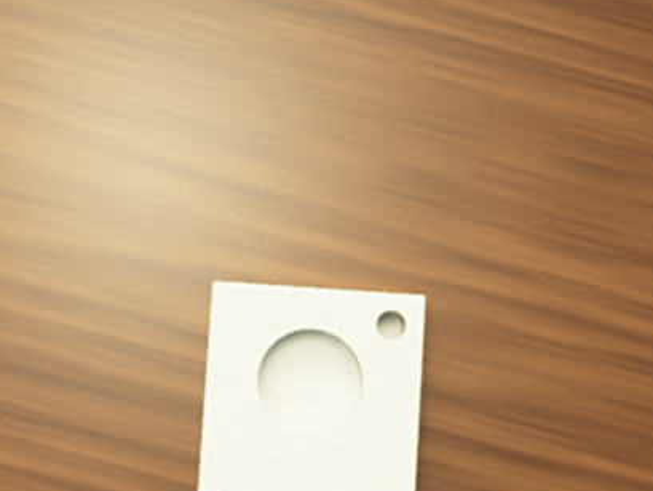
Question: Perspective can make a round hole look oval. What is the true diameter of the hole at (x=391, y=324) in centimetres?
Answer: 1 centimetre

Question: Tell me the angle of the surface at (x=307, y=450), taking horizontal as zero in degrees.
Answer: 0°

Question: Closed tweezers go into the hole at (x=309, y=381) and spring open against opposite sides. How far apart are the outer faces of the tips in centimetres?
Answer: 4 centimetres

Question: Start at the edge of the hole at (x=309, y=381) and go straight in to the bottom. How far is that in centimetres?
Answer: 1 centimetre

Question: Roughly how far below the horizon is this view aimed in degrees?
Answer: 80°

